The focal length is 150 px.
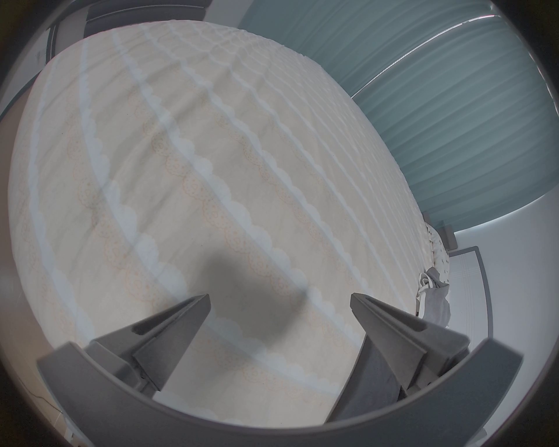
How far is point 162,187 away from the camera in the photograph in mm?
103

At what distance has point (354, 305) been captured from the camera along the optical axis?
0.09 metres

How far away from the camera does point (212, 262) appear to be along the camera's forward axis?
110mm

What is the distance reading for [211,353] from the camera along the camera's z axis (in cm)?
8.6

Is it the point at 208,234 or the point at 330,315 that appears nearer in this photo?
the point at 208,234

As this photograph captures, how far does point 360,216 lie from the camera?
25.6 cm

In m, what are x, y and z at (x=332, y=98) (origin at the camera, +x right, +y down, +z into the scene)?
(0.210, -0.485, 0.461)

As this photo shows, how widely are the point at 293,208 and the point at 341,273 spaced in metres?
0.11

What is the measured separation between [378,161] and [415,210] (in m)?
0.57

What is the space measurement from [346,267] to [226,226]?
16.6 cm

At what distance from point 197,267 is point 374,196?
1.288ft

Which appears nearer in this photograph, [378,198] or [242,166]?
[242,166]

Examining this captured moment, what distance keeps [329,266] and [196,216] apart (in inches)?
6.11

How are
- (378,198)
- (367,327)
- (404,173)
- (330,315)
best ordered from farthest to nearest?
(404,173) > (378,198) > (330,315) > (367,327)

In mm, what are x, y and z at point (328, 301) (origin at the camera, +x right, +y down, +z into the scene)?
(59, 92, 162)

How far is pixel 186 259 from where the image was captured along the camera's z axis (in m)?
0.10

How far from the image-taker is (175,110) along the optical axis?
0.12m

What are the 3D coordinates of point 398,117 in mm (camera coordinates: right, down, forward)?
(1014, -892, 890)

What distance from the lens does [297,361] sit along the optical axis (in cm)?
11.9

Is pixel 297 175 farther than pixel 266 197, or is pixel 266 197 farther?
pixel 297 175

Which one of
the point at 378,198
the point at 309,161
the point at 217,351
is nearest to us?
the point at 217,351

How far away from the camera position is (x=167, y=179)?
4.21 inches

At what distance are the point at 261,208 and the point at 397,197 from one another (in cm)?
62.0
